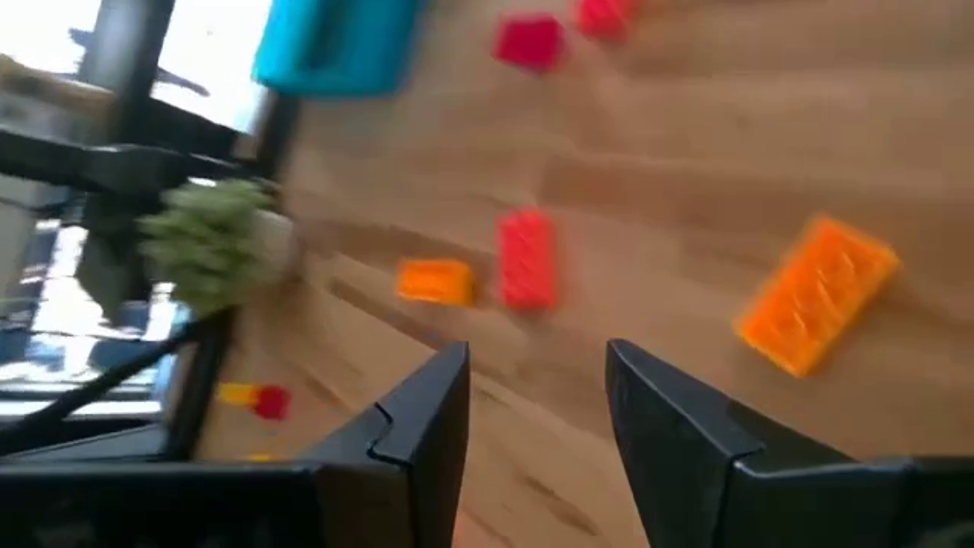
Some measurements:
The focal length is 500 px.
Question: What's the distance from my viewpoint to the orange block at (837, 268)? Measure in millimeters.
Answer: 218

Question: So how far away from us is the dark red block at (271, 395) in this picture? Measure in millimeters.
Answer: 549

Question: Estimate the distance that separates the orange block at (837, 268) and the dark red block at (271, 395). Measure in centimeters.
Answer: 53.8

